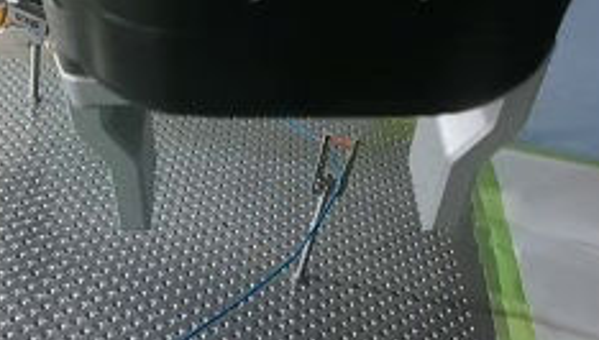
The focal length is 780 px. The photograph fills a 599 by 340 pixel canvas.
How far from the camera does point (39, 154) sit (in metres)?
0.848

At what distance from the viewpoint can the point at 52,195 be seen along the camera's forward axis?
0.793 metres

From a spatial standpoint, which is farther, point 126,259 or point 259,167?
point 259,167

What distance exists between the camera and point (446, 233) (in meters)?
0.908

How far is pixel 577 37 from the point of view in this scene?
4.556 ft

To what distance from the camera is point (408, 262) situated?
0.844 meters

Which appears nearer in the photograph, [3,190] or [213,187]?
[3,190]

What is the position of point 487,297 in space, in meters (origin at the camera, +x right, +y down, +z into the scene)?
(0.193, 0.133, 0.825)

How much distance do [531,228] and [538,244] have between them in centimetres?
2.7

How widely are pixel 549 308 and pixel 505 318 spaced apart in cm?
6.5

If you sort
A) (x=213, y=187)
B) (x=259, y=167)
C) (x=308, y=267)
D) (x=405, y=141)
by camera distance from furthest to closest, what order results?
(x=405, y=141) > (x=259, y=167) > (x=213, y=187) > (x=308, y=267)

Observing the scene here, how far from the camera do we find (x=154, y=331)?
0.671 metres

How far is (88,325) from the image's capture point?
0.657 meters

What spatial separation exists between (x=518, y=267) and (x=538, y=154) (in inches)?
11.74

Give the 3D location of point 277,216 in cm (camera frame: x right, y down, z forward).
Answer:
(-2.4, 5.1, 86.0)

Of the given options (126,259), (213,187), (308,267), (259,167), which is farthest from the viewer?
(259,167)

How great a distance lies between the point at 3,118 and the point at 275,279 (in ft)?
1.264

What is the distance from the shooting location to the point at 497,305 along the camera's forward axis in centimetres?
81.9

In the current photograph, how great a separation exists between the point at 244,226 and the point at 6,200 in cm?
24.9

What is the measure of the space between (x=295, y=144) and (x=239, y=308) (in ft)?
1.059

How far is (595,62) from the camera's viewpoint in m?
1.351

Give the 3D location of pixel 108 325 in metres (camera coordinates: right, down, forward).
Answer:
(-0.166, 0.136, 0.664)

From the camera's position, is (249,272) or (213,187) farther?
(213,187)
